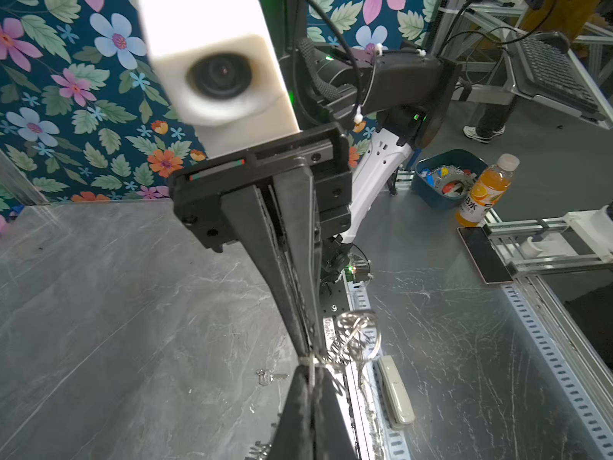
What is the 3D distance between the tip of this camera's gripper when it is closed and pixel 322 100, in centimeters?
19.7

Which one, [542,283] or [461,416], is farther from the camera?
[542,283]

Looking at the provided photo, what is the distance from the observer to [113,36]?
0.503 metres

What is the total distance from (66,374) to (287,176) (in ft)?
1.925

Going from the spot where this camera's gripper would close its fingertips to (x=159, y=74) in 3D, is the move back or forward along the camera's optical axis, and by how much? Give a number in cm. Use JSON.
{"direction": "back", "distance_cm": 1.7}

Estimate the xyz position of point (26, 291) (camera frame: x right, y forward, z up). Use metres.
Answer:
(-0.579, 0.544, -0.119)

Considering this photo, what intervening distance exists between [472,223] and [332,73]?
653 millimetres

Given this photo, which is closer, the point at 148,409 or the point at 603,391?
the point at 148,409

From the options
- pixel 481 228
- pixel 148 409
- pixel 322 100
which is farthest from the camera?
pixel 481 228

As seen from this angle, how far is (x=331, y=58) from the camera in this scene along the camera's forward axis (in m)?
0.228

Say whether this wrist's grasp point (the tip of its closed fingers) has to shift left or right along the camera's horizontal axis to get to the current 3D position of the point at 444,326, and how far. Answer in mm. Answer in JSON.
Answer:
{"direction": "right", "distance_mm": 293}

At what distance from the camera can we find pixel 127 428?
0.415 m

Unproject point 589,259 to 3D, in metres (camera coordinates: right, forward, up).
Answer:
(0.733, 0.640, -0.072)

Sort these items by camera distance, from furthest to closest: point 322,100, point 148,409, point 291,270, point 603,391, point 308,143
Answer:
point 603,391
point 148,409
point 322,100
point 308,143
point 291,270

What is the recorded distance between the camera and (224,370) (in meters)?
0.473

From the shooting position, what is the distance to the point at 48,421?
416 millimetres

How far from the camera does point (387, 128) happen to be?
1.371 ft

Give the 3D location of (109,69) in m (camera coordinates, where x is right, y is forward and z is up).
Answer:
(-0.402, 0.540, 0.308)

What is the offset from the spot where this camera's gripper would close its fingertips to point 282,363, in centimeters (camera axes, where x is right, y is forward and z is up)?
(-4.8, 39.1, -18.5)

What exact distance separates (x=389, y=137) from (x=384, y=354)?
0.381 m

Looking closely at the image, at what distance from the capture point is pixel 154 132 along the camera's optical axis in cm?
64.6

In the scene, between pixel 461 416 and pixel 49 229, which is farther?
pixel 49 229

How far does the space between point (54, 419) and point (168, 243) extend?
340 mm

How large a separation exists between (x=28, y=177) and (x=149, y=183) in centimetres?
28.2

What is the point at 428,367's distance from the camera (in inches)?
19.19

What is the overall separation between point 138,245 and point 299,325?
0.652m

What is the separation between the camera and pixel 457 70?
34.8cm
